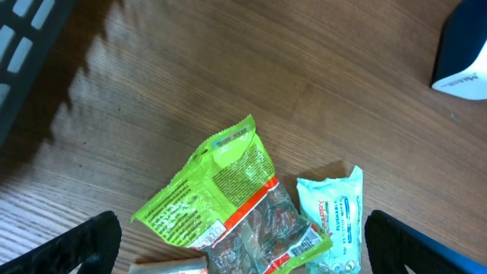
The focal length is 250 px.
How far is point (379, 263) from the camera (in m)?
0.087
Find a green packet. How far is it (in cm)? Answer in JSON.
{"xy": [222, 212], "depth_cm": 22.5}
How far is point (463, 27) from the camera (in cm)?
29.1
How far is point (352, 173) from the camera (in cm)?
28.0
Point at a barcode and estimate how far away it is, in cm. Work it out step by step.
Location: (312, 240)
Edges: (294, 256), (316, 234)
Size in the image = sqrt((316 - 294)^2 + (256 - 234)^2) = 31 px
True size ≈ 3.2 cm
Distance = focal length * true size / size in the image = 250 * 3.2 / 31 = 25.8 cm
